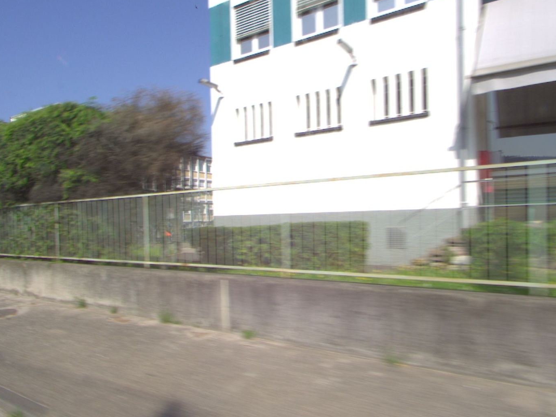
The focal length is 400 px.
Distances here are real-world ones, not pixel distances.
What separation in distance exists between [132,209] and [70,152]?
5.89 ft

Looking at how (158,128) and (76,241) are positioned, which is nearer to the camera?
(158,128)

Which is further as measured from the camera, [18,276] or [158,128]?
[18,276]

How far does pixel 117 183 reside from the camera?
6913 mm

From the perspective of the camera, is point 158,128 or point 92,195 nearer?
point 158,128

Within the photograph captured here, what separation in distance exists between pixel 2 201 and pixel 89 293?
131 inches

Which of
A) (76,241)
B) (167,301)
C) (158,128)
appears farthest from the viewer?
(76,241)

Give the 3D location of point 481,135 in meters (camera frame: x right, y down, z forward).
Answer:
(4.51, -1.56, 8.74)

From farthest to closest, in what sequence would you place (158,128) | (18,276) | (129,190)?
(18,276) → (129,190) → (158,128)

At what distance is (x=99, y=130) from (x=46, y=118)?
1.29m

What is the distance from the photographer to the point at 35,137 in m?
7.37

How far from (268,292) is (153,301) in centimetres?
203

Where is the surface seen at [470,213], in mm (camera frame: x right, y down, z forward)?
(3870, 105, 7879)

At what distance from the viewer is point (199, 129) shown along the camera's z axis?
6.42m

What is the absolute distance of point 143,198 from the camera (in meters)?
7.38

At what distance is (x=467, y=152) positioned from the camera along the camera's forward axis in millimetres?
7884

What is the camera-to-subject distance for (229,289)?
16.0ft

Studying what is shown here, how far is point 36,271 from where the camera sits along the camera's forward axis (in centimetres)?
757

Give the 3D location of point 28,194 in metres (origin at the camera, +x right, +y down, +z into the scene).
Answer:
(-4.89, -0.24, 7.97)

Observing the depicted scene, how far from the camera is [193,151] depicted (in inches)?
261

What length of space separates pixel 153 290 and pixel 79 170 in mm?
2787

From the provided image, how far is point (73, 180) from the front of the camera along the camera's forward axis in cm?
696

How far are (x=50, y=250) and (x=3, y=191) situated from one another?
1702mm
